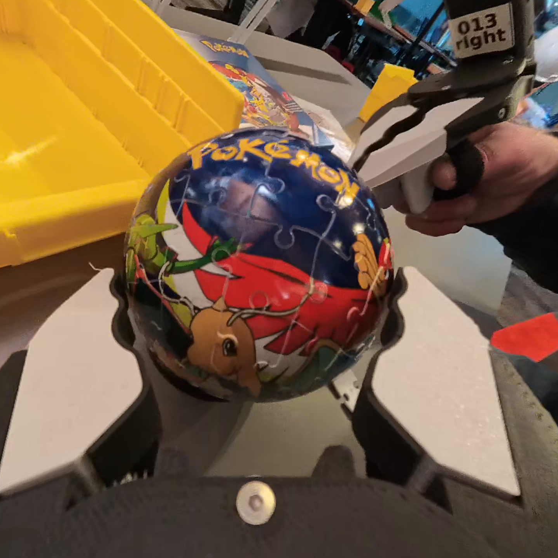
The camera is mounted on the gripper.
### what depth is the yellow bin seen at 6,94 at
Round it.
24cm.

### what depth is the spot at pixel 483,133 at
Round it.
24cm.

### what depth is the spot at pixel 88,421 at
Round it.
6cm.

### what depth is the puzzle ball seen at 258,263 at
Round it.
10cm.

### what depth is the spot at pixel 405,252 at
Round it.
42cm.

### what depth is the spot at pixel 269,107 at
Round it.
36cm.

